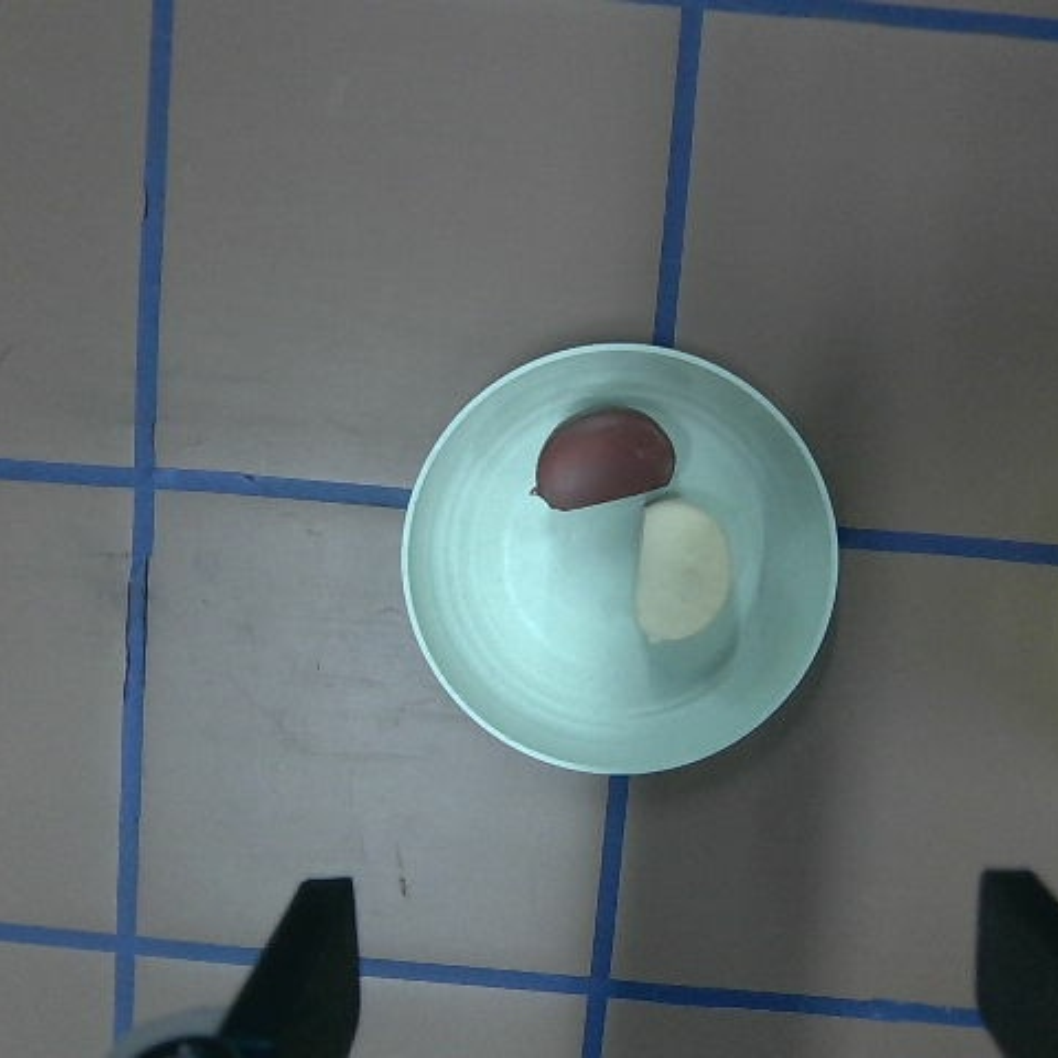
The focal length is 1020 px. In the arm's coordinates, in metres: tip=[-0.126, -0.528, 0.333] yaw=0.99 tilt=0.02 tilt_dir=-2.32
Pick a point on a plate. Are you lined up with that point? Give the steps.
Plate: at (519, 585)
Where the gripper would land: (619, 580)
Gap right in the image ≈ -0.049 m
Gap up in the image ≈ -0.002 m
Image right, in the arm's axes = (cos(yaw), sin(yaw)) = (cos(0.99), sin(0.99)) = (0.549, 0.836)
Image up, in the arm's axes = (-sin(yaw), cos(yaw)) = (-0.836, 0.549)
Move = gap right × image right + gap up × image up = -0.049 × (0.549, 0.836) + (-0.002) × (-0.836, 0.549) = (-0.025, -0.042) m
Goal = tip + move = (-0.126, -0.528) + (-0.025, -0.042) = (-0.151, -0.570) m
Distance to move = √((-0.025)² + (-0.042)²) = 0.049 m
Lined up (within 0.02 m)? 0.049 ≥ 0.02, so no
